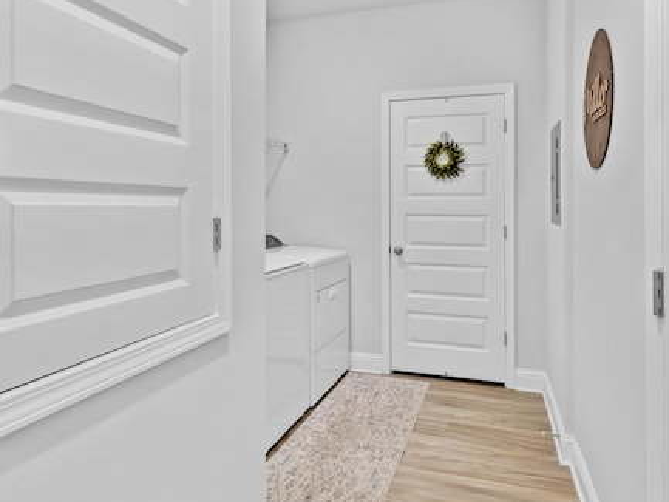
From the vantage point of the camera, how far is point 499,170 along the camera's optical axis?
338 cm

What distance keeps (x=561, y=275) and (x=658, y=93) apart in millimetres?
1563

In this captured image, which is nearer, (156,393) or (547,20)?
(156,393)

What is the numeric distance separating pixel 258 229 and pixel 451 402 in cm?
208

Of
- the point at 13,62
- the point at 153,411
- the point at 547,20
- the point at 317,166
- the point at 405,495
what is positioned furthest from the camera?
the point at 317,166

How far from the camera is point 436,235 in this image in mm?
3531

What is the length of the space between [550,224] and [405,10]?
1847mm

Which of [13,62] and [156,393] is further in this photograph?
[156,393]

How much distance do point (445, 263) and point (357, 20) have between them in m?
1.90

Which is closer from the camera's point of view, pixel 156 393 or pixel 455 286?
pixel 156 393

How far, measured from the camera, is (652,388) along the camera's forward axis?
1.15 m

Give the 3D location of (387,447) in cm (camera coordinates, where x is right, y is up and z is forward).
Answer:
(27, -100, 253)

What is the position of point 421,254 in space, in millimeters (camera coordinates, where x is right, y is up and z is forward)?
(628, -21, 3572)

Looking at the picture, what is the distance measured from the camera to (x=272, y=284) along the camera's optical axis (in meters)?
2.43

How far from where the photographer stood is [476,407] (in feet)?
10.0

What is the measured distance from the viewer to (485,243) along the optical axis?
11.3 ft

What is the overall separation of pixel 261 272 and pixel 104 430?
2.37ft

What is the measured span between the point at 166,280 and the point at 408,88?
2860 mm

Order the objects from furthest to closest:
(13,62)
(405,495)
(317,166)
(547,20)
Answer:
(317,166)
(547,20)
(405,495)
(13,62)

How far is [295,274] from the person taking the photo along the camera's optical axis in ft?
8.97

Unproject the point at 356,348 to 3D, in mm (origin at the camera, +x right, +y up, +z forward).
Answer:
(169, -737, 3775)

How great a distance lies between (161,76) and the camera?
111cm

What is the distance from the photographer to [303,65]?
3.82m
